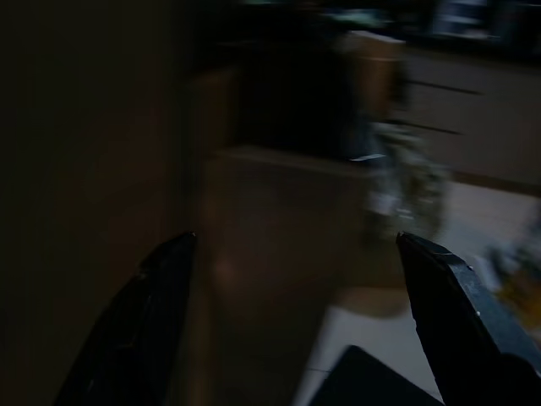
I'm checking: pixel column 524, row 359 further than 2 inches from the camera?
yes
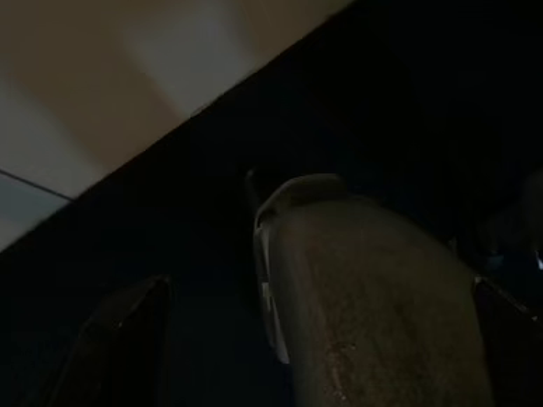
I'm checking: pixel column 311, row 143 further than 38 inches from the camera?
no
